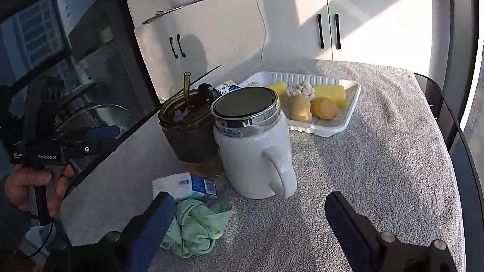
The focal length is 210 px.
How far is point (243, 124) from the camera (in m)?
0.20
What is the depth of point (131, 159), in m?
0.39
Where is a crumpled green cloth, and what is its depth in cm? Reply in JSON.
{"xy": [195, 225], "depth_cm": 19.2}
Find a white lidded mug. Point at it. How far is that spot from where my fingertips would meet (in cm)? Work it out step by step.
Where the fingertips would meet: pixel (250, 194), depth ≈ 12.9 cm
White lidded mug: pixel (255, 147), depth ≈ 21.2 cm
Forward = object depth - fingertip depth = 21.2 - 12.9 = 8.3 cm
Right of the fingertips ≈ 0.6 cm
Down from the fingertips ≈ -2.6 cm
Distance = √(forward² + right² + down²) = √(8.3² + 0.6² + (-2.6)²) = 8.7 cm
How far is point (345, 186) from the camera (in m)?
0.25
